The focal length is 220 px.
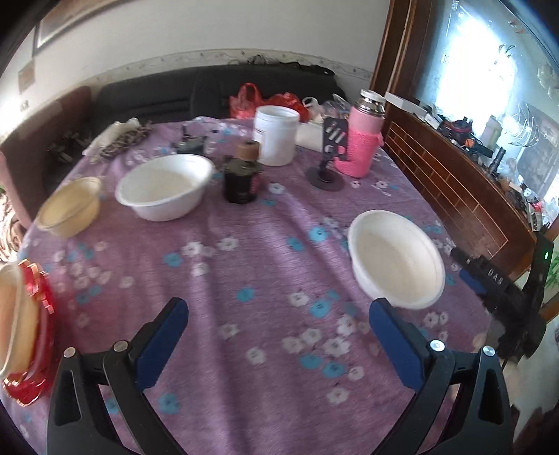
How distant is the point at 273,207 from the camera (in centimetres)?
33.2

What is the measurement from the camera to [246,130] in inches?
19.61

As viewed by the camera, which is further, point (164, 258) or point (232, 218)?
point (232, 218)

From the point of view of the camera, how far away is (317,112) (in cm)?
110.9

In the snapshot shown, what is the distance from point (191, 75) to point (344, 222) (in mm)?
1404

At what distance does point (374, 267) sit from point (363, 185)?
0.675 feet

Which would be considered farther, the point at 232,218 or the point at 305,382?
the point at 232,218

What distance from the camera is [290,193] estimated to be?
1.130 feet

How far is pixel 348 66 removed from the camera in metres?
1.281

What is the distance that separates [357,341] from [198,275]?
20.1 cm

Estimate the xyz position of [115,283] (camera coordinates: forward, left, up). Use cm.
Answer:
(21.2, 21.0, -6.1)

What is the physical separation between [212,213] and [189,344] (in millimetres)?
189

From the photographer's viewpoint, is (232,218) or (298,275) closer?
(298,275)

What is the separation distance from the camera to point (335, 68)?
1.283m

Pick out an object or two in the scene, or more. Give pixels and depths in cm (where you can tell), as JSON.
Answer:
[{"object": "cream bowl", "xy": [68, 207]}, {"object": "dark jar", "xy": [241, 175], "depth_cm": 29.9}, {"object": "desk", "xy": [266, 280], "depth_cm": 25.3}]

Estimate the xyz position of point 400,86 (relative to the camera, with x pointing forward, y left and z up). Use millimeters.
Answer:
(990, -801, 982)

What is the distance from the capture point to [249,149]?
0.946ft

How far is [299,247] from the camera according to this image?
28.8 centimetres
